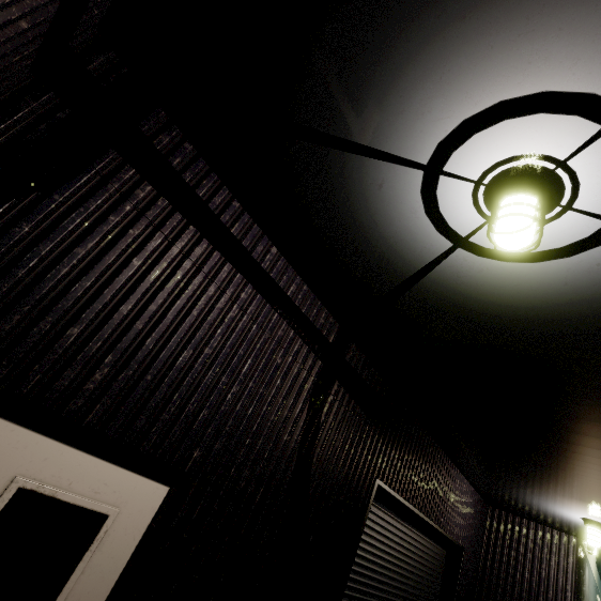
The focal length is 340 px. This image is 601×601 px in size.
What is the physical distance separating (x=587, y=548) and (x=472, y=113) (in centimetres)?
1371

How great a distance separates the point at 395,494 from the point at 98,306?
214 inches

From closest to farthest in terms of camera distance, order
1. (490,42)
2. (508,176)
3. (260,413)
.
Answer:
(490,42), (508,176), (260,413)

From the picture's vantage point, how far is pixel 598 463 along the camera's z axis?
15.4 ft

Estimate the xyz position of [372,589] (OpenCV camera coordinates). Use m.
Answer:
(1.21, 4.90, 5.77)

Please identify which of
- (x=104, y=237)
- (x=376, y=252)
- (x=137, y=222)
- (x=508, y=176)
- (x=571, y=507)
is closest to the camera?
(x=508, y=176)

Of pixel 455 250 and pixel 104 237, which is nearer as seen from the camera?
pixel 104 237

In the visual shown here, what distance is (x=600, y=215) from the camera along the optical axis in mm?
2075

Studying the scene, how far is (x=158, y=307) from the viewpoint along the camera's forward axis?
9.44 feet

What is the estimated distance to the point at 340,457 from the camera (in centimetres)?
469

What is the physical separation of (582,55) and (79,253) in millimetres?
3104

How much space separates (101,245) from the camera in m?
2.57

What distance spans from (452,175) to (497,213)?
1.24 ft

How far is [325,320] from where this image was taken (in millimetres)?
4483

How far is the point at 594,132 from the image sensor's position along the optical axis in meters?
1.76

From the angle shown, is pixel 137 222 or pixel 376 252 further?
pixel 376 252

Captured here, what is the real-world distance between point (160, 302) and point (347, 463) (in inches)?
137

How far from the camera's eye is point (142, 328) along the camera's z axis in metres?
2.78

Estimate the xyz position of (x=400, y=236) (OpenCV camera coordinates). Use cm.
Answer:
(84, -54, 291)

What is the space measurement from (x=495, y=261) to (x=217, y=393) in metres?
2.68

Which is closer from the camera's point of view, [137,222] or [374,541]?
[137,222]

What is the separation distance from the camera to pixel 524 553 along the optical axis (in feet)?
28.2

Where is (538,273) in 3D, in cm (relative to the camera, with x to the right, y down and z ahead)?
(180, -21, 260)
